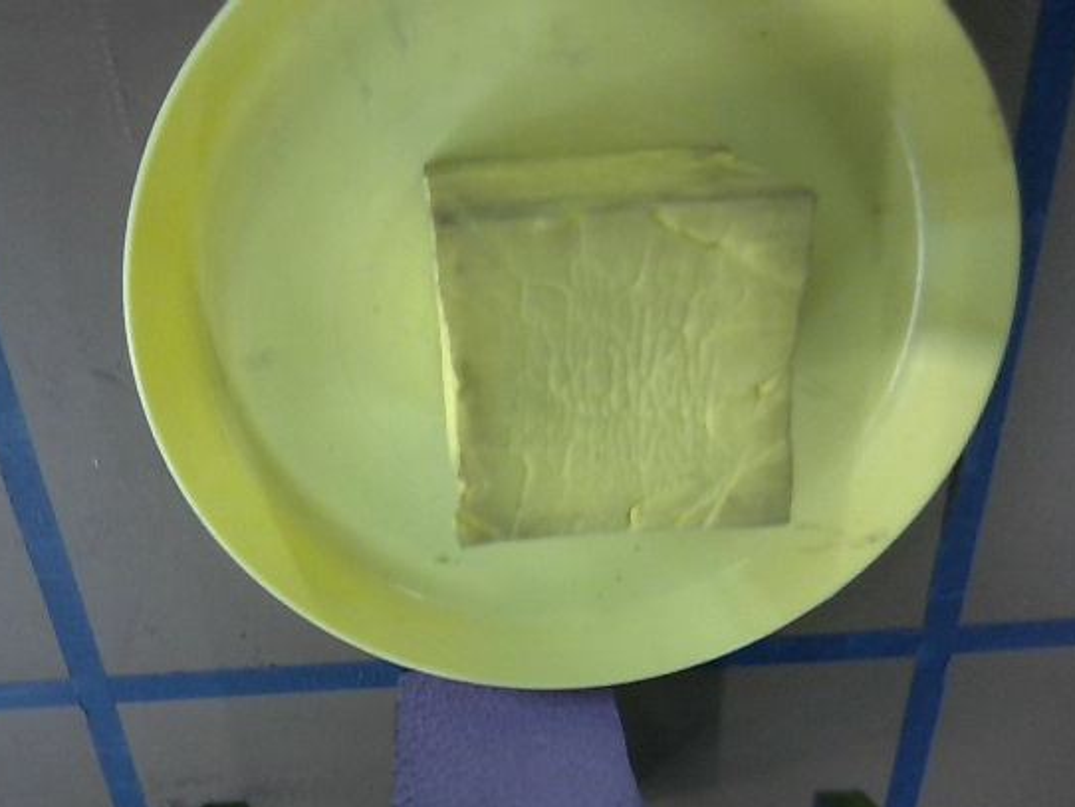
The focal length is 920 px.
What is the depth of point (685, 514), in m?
0.164
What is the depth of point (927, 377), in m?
0.207
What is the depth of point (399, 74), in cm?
18.5
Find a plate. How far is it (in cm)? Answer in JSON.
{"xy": [282, 326], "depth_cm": 20.8}
